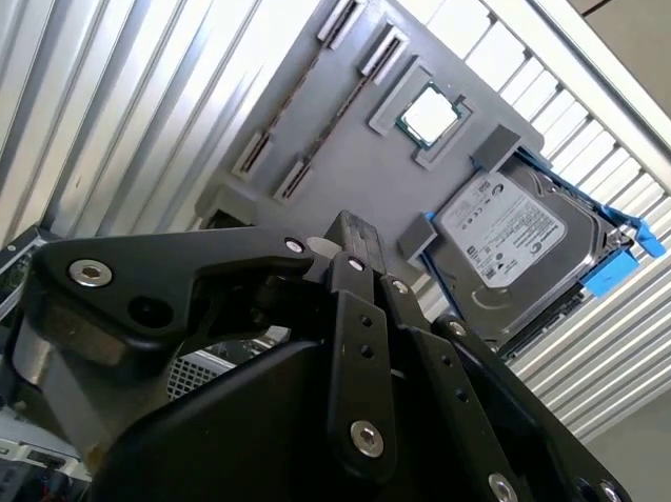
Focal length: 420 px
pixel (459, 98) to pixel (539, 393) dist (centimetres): 38
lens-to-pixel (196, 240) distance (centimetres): 9
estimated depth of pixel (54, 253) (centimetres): 7
